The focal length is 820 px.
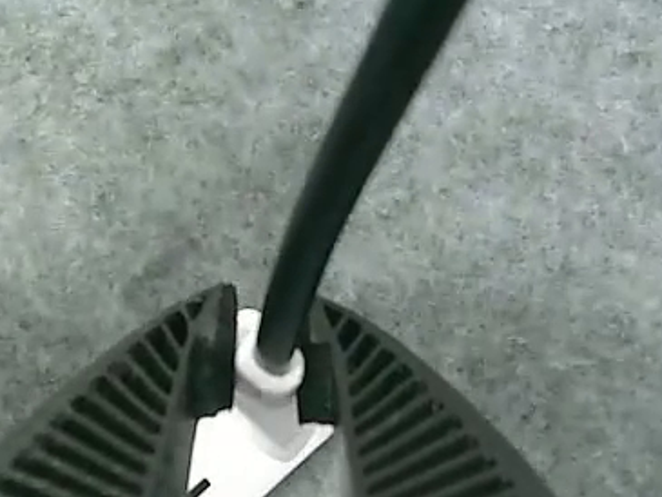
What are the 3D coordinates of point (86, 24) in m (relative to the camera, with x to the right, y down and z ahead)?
(-0.061, -0.055, 0.198)

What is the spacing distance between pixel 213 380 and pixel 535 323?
8.9 centimetres

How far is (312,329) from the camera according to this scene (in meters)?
0.121

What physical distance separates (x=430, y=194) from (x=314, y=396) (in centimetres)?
8.0

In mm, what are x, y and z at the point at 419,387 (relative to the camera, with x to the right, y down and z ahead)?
(12, 18, 108)

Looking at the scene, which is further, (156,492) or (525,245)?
(525,245)

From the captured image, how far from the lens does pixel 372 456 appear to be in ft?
0.319

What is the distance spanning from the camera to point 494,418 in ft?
0.574

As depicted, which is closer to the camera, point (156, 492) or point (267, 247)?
point (156, 492)

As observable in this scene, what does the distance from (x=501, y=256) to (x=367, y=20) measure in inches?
2.58

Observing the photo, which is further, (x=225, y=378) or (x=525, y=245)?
(x=525, y=245)

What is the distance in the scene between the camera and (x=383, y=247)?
0.183 m

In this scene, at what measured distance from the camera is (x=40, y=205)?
0.619ft

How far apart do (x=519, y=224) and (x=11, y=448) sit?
123 millimetres

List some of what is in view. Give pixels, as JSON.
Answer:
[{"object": "white plug", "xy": [245, 456]}]

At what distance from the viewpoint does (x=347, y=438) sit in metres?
0.101

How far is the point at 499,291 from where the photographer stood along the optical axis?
0.180 metres

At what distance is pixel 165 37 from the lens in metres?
0.197
